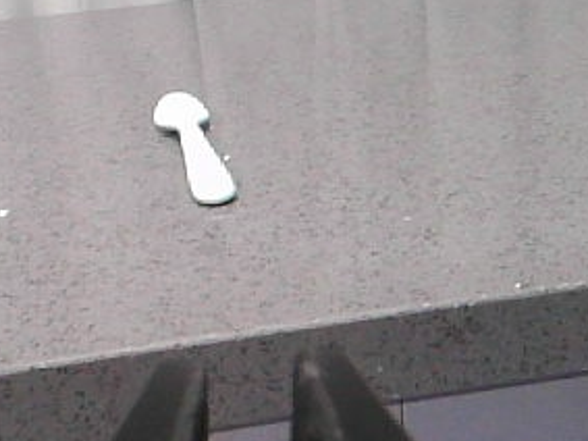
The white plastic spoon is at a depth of 53.0 centimeters.
